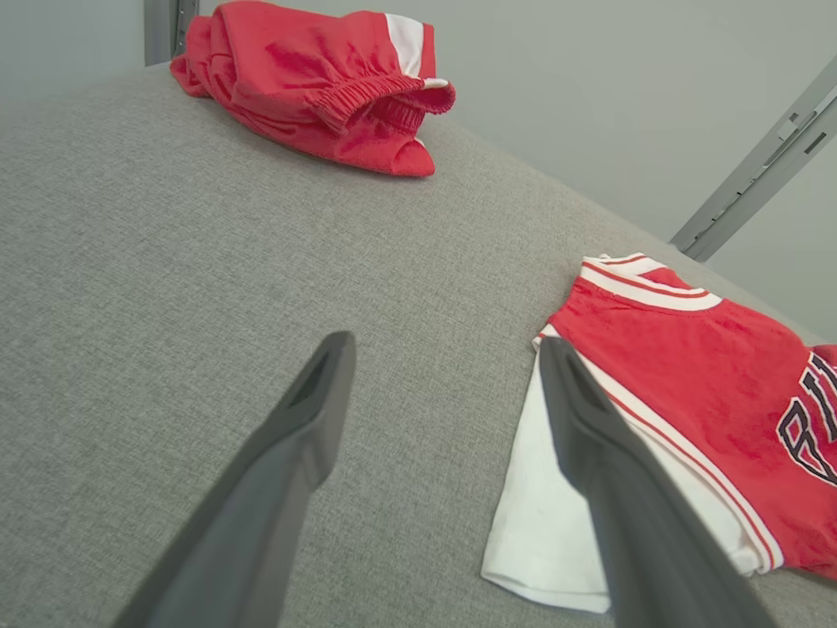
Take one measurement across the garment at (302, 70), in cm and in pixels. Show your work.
True span ~ 18.4 cm
Opposite edges: (186, 40), (447, 109)
Span in pixels = sqrt((447 - 186)**2 + (109 - 40)**2) = 270 px
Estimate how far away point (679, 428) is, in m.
0.250
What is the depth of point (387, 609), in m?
0.165
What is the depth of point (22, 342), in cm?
17.1
